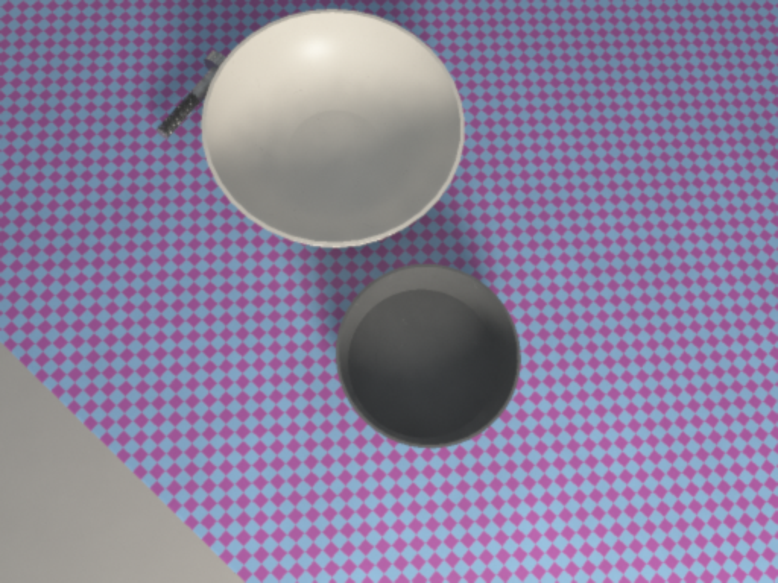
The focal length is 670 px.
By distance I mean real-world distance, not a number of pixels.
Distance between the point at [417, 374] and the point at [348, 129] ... 20.9 cm
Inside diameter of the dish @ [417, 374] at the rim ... 12.6 cm
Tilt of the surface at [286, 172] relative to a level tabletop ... 7°
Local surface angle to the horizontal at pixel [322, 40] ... 58°
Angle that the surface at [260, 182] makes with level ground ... 37°
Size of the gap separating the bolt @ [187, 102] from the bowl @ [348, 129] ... 2.0 cm
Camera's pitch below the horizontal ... 75°
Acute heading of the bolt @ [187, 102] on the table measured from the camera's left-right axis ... 55°
